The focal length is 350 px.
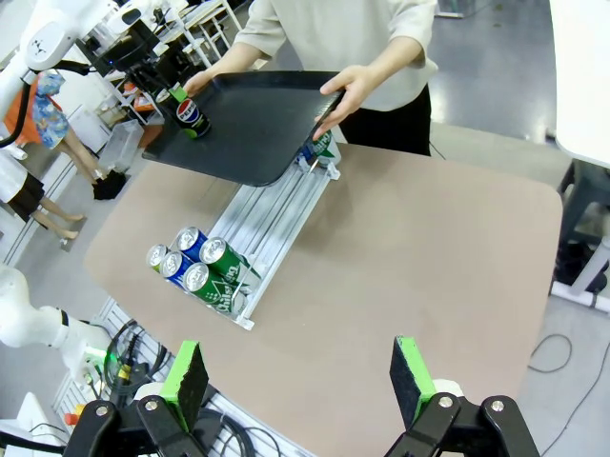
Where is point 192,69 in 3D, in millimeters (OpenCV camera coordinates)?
(-1118, -1659, 3023)

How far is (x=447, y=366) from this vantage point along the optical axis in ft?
1.533

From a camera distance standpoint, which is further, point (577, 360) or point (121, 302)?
point (577, 360)

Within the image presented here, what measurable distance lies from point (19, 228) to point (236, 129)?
13.514 feet

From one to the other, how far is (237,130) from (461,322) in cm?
52.5

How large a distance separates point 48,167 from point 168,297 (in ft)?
12.565

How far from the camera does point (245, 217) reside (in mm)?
773

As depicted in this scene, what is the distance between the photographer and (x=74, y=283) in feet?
8.014

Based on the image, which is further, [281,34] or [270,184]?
[281,34]

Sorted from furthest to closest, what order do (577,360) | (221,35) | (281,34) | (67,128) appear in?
(221,35) > (67,128) > (577,360) > (281,34)

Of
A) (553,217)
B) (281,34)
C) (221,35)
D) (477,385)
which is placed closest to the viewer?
(477,385)

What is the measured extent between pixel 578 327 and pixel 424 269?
1132mm

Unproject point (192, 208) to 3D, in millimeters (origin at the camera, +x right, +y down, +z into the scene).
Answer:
(-297, -76, 875)

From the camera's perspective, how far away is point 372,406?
0.478m

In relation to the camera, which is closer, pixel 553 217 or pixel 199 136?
pixel 553 217

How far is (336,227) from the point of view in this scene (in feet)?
2.207

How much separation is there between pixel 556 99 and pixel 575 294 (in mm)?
1347

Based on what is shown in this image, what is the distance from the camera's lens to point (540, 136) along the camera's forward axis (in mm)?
1609

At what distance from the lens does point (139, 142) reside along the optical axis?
3.040 meters

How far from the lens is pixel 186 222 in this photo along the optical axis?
854 mm

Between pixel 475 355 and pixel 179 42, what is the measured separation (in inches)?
141.81

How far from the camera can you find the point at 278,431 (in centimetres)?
50.4

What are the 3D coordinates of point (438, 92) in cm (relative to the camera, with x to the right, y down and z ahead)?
(88.8, -96.3, 206.1)
